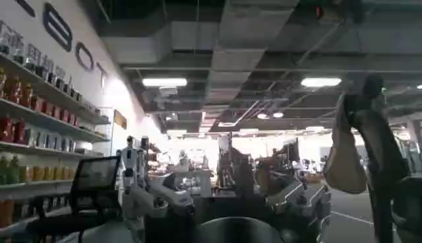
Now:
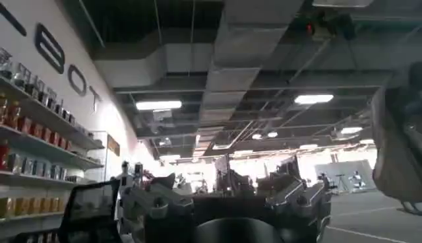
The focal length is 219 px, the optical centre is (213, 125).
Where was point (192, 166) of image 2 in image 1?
[198, 141]
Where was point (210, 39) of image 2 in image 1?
[216, 18]
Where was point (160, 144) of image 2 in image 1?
[167, 119]
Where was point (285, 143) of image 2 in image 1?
[291, 124]
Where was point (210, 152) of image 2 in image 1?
[215, 128]
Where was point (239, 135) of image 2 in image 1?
[244, 113]
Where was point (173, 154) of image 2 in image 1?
[180, 128]
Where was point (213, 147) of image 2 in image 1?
[219, 124]
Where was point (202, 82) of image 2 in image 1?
[207, 60]
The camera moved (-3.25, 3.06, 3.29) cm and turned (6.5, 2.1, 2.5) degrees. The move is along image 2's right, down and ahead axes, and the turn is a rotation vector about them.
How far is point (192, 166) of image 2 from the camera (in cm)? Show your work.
Match in image 1: (198, 141)
Lens distortion: small
Without the rotation = (198, 141) rotated by (-6.5, -2.1, -2.5) degrees = (191, 167)
Disparity in x = 191 - 192 = -1 px, too small to triangulate
Estimated depth ≈ 222.5 cm
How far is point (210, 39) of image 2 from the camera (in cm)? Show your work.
Match in image 1: (216, 18)
Lens distortion: small
Without the rotation = (216, 18) rotated by (-6.5, -2.1, -2.5) degrees = (204, 47)
Disparity in y = 47 - 39 = 8 px, too small to triangulate
Estimated depth ≈ 119.0 cm
